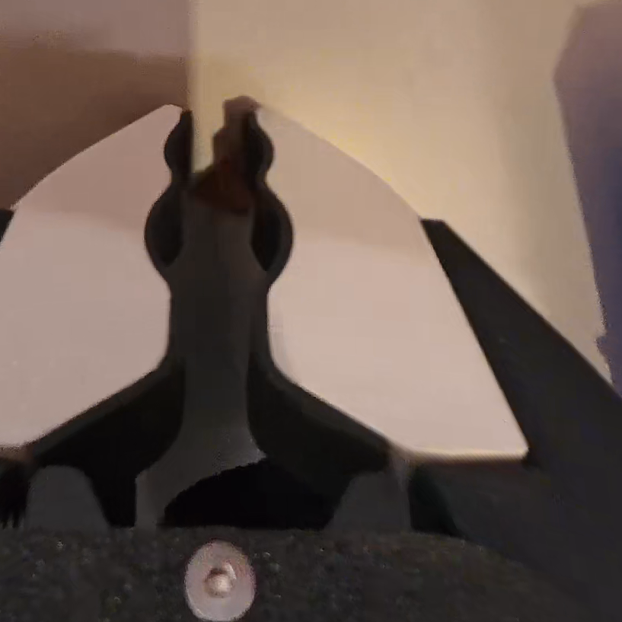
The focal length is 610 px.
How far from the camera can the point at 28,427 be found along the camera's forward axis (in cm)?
6.6

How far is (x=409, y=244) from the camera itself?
94mm

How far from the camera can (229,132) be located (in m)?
0.140

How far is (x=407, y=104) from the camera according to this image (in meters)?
0.145

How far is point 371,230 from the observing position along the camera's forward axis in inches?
3.76

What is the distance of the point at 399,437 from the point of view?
0.072 meters
